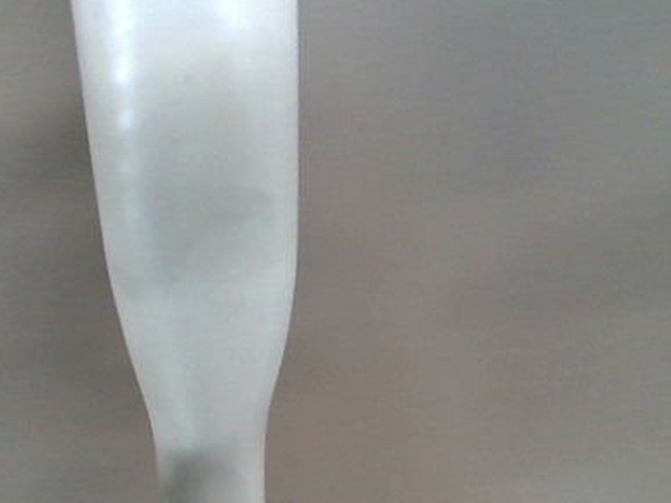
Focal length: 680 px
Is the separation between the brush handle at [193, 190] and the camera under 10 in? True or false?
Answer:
true
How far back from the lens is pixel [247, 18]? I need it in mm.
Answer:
130 mm
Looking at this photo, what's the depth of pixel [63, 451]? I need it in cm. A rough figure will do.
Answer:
30 cm
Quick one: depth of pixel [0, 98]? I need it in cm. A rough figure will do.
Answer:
25 cm
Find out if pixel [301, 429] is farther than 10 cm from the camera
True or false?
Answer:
true
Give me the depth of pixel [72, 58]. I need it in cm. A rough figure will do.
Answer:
24 cm
